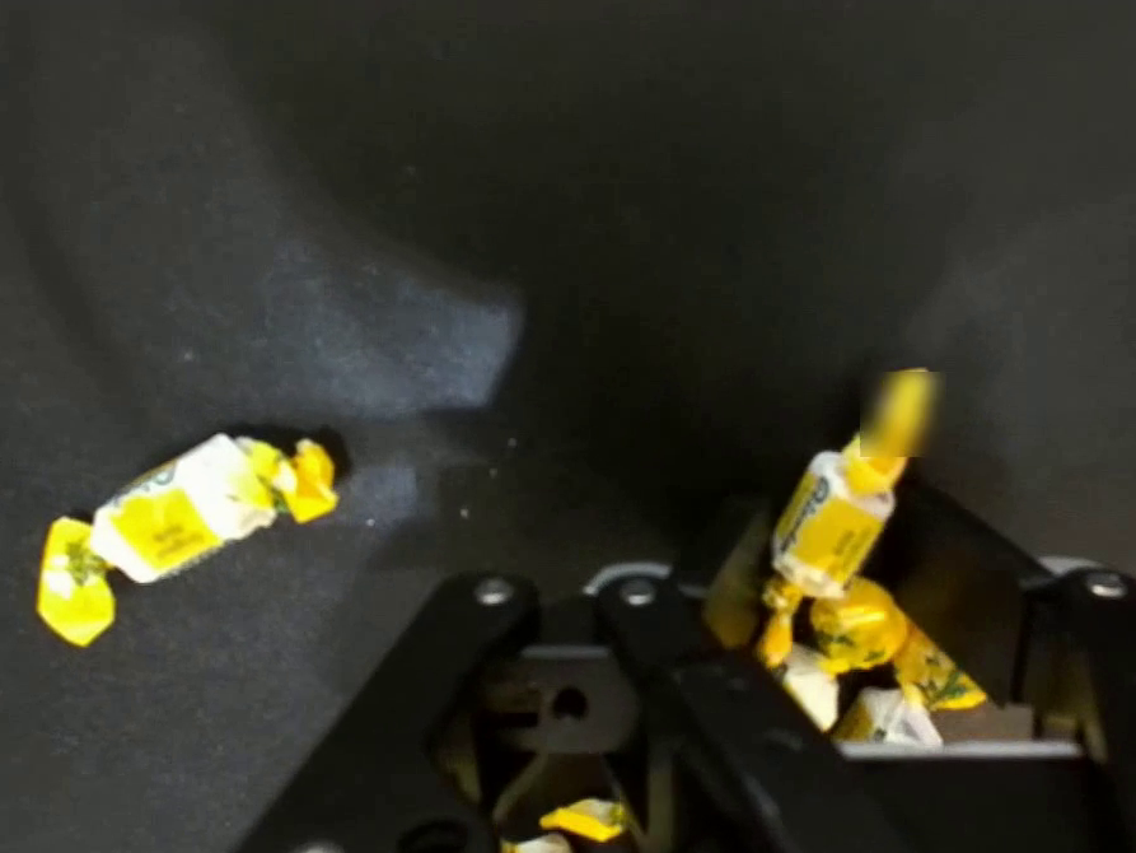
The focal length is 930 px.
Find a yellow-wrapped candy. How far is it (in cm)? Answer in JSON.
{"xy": [216, 494], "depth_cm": 14.2}
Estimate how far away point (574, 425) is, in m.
0.16
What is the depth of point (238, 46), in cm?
13.9
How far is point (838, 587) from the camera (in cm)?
12.7
